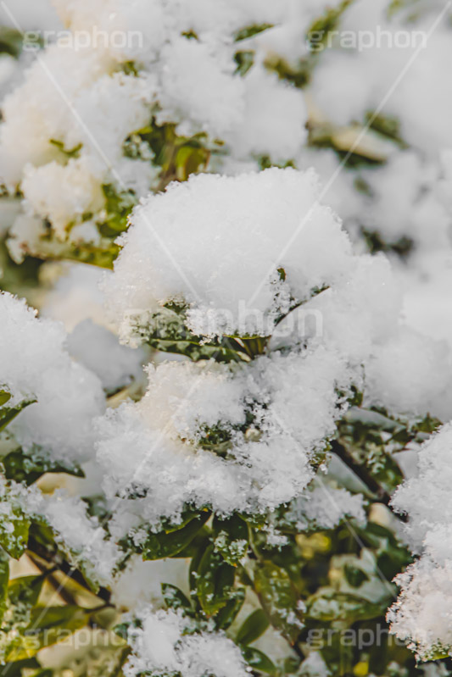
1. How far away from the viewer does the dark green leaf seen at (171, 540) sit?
The dark green leaf seen at (171, 540) sits about 441 mm away.
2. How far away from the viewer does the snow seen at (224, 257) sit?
The snow seen at (224, 257) sits about 406 mm away.
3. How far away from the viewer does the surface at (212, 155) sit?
The surface at (212, 155) sits about 562 mm away.
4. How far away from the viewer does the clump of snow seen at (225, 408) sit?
The clump of snow seen at (225, 408) sits about 426 mm away.
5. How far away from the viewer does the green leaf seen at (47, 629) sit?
The green leaf seen at (47, 629) sits about 500 mm away.
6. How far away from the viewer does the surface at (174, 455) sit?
The surface at (174, 455) sits about 432 mm away.
